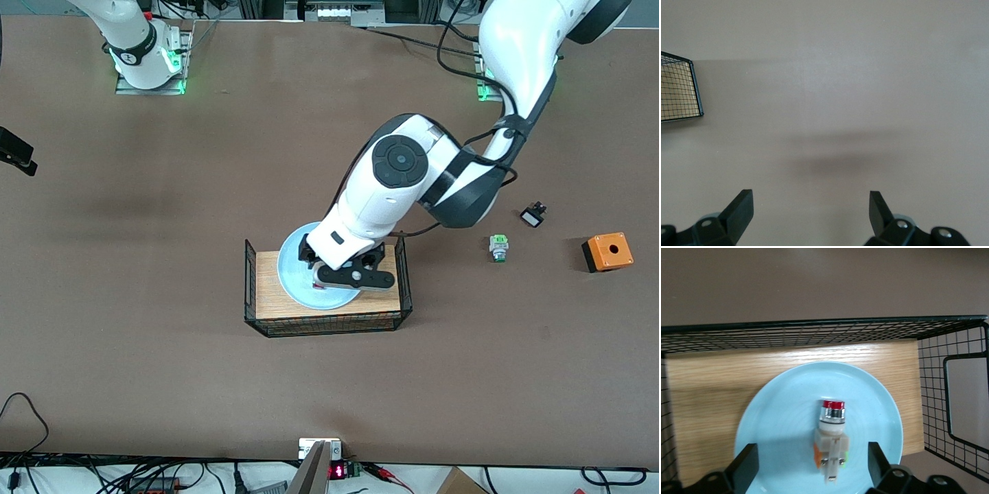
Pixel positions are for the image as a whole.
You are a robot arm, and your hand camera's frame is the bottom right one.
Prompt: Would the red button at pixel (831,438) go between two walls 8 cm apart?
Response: Yes

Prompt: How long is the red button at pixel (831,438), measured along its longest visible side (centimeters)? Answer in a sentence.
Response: The longest measurement of the red button at pixel (831,438) is around 8 cm.

